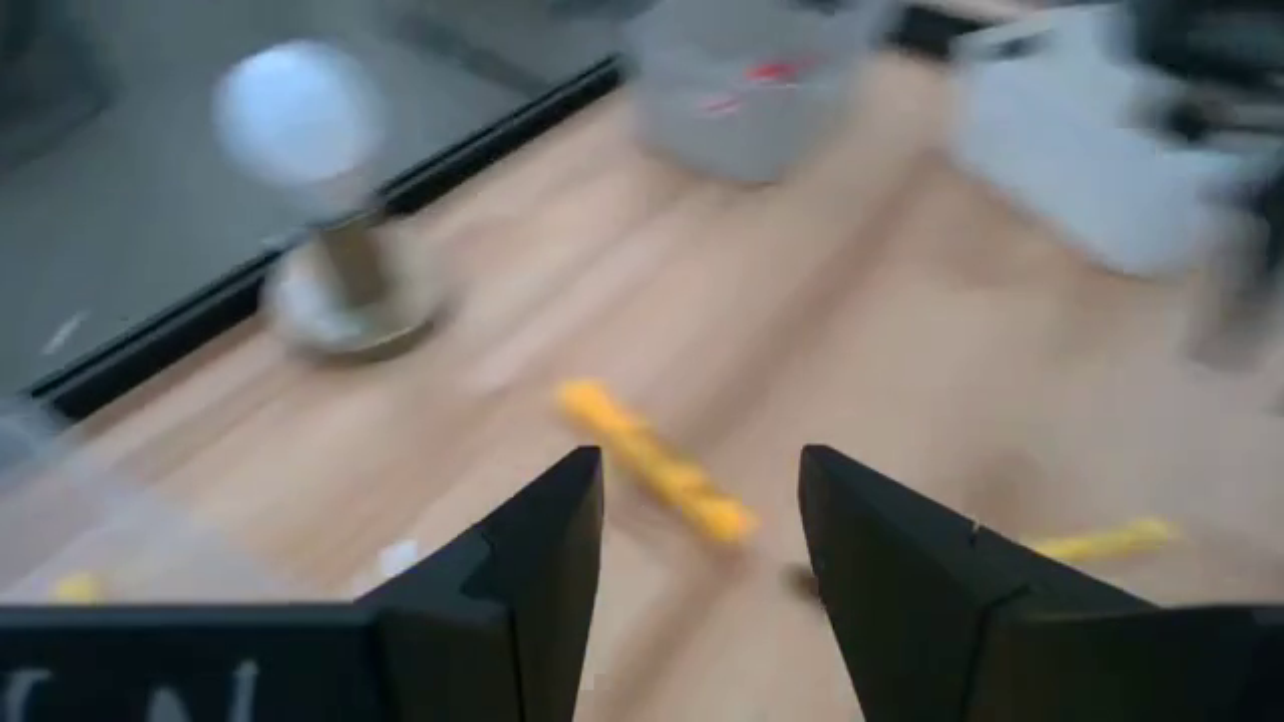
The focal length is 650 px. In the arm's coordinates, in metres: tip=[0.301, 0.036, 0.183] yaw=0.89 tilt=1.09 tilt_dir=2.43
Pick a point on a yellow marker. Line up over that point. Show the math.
Yellow marker: pixel (653, 462)
Where the gripper would land: below the image
Gap right in the image: about 0.002 m
Gap up in the image: about 0.117 m
Image right, in the arm's axes = (cos(yaw), sin(yaw)) = (cos(0.89), sin(0.89)) = (0.629, 0.777)
Image up, in the arm's axes = (-sin(yaw), cos(yaw)) = (-0.777, 0.629)
Move = gap right * image right + gap up * image up = 0.002 * (0.629, 0.777) + 0.117 * (-0.777, 0.629) = (-0.090, 0.075) m
Goal = tip + move = (0.301, 0.036) + (-0.090, 0.075) = (0.211, 0.111) m
Distance to move = sqrt((-0.090)^2 + 0.075^2) = 0.117 m
Lined up to begin with (within 0.02 m)? 0.117 >= 0.02, so no
